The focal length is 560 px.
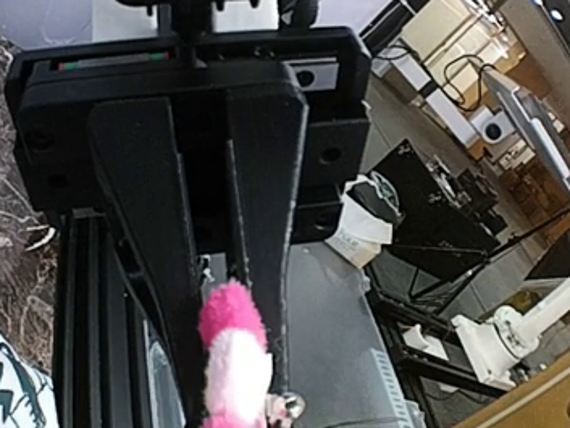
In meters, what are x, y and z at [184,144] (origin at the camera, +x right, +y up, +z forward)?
(-0.025, 0.018, 0.139)

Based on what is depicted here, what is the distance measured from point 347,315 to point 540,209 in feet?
14.70

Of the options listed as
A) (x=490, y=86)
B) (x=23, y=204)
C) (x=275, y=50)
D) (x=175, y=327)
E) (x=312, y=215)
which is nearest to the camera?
(x=175, y=327)

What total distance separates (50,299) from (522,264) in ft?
16.84

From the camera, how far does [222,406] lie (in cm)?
8.1

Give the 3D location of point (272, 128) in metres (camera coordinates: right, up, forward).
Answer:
(-0.003, 0.020, 0.128)

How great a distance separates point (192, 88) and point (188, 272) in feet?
0.15

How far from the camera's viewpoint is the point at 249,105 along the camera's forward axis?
0.13 metres

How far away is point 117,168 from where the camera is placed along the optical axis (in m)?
0.12

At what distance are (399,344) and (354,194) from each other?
0.852 feet

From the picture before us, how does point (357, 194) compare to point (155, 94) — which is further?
point (357, 194)

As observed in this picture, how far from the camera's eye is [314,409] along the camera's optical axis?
0.60 m

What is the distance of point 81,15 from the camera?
2.200 ft

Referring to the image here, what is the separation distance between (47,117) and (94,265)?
1.288 feet

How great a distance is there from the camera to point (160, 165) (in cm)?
11.9

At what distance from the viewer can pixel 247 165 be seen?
124 millimetres

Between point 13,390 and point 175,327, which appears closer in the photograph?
point 175,327

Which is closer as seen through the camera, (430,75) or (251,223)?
(251,223)

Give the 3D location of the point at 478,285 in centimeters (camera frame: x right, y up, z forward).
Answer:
(147.5, -55.7, 404.2)

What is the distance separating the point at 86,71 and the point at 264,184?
54mm

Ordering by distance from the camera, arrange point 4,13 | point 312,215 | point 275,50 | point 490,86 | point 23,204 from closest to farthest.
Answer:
point 275,50, point 312,215, point 23,204, point 4,13, point 490,86

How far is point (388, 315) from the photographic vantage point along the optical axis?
92.0 centimetres

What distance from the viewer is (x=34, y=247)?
0.45 meters
